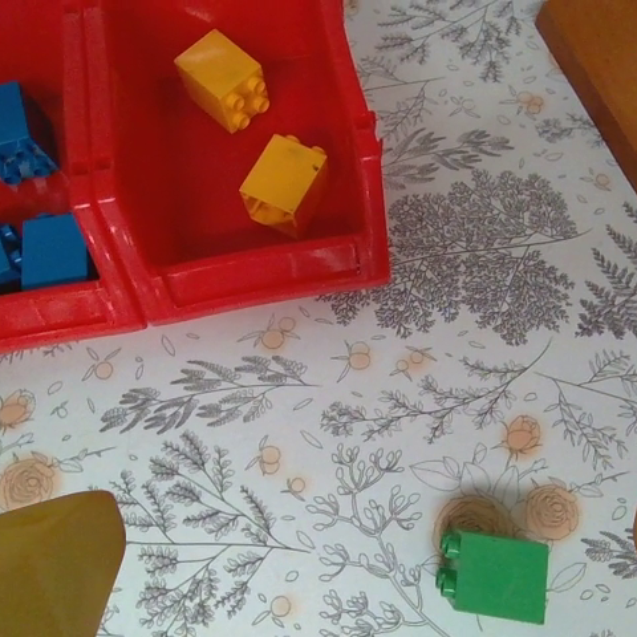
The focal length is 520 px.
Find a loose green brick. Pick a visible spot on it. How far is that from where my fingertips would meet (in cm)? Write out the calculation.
Where the fingertips would meet: at (380, 515), depth ≈ 9.3 cm
Loose green brick: at (493, 575), depth ≈ 21.9 cm
Ahead = object depth − fingertip depth = 21.9 − 9.3 = 12.6 cm
Right of the fingertips ≈ 4.9 cm
Down from the fingertips ≈ 7.4 cm
Distance = √(ahead² + right² + down²) = √(12.6² + 4.9² + 7.4²) = 15.4 cm
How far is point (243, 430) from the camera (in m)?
0.265
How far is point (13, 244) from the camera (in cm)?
26.1
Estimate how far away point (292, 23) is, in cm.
30.1
